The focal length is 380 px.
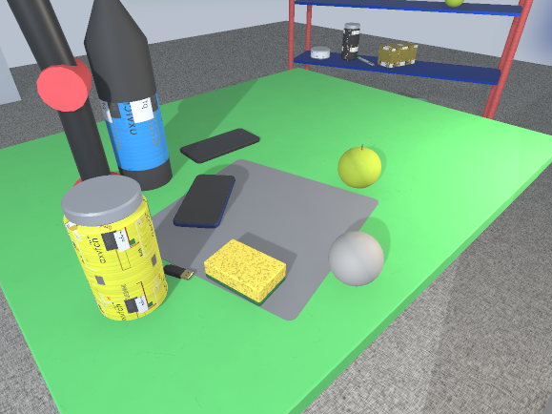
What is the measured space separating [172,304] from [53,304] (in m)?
0.141

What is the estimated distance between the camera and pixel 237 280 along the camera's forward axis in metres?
0.443

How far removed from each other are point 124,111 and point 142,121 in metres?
0.030

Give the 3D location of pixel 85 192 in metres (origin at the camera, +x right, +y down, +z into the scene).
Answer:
(-0.188, -0.015, 0.374)

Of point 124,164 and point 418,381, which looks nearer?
point 124,164

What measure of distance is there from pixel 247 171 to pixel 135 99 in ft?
0.750

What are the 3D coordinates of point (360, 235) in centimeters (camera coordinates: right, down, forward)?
(10.0, 3.3, 44.9)

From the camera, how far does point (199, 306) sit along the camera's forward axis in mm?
445

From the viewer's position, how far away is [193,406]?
348mm

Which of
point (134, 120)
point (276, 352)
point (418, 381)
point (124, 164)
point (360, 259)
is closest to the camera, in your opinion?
point (276, 352)

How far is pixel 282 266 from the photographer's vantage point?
0.461 metres

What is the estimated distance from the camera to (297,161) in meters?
0.740

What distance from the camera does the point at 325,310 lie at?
44.0cm

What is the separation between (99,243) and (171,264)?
143 millimetres

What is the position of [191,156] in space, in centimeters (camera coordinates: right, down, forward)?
(-16.5, -9.8, 74.3)

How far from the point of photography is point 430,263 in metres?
0.503

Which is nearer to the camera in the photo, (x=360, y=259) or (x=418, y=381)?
(x=360, y=259)

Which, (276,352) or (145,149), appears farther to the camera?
(145,149)

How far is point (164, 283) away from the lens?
0.445 meters

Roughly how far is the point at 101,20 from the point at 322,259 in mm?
441

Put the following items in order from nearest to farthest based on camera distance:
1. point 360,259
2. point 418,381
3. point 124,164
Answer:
point 360,259 → point 124,164 → point 418,381

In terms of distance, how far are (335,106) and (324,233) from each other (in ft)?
1.741

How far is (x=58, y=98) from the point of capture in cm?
50.4
